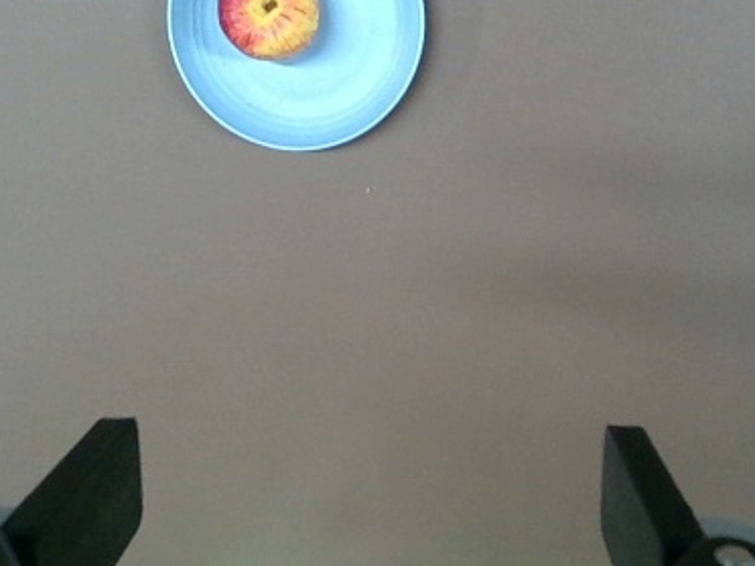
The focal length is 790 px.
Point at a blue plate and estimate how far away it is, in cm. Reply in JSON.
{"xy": [315, 100], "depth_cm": 63.2}
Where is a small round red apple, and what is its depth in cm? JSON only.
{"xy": [268, 13], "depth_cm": 56.7}
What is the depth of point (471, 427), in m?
0.688
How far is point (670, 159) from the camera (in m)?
0.638
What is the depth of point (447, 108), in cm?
63.8
